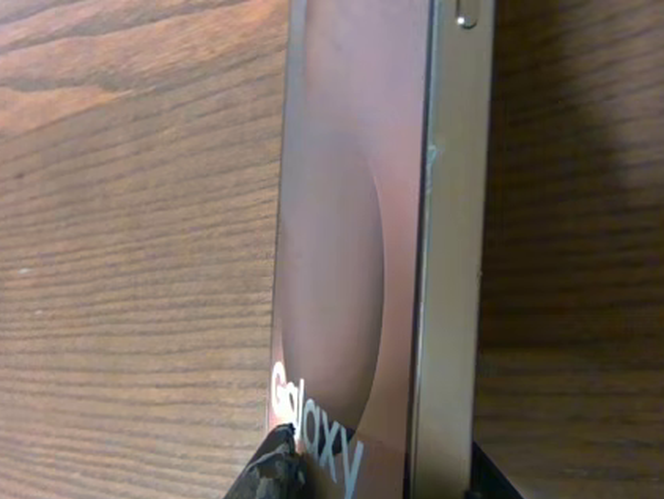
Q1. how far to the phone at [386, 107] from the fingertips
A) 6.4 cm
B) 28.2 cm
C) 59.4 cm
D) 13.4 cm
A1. A

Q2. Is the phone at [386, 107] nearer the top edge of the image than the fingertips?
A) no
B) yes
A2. B

